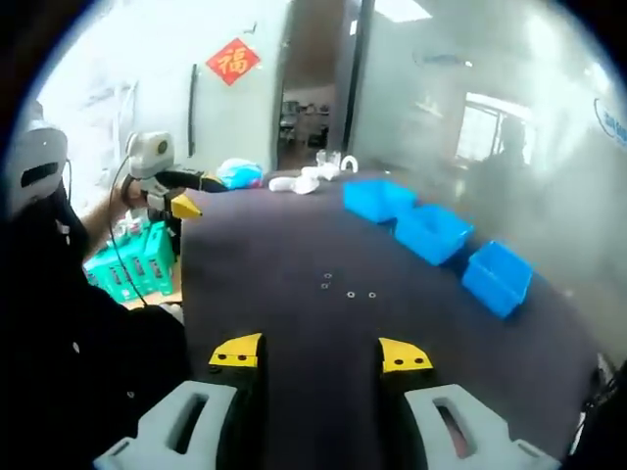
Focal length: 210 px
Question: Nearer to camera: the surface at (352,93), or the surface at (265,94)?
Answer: That's the surface at (352,93).

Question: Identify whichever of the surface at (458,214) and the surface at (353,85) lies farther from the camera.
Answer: The surface at (353,85) is farther.

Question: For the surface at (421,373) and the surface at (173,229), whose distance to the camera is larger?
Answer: It's the surface at (173,229).

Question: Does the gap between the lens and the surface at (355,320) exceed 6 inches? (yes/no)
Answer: yes

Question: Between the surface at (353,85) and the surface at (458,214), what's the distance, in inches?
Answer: Around 27.5 inches, point to point.

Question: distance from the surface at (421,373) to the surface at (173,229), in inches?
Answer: About 65.8 inches, straight-line.

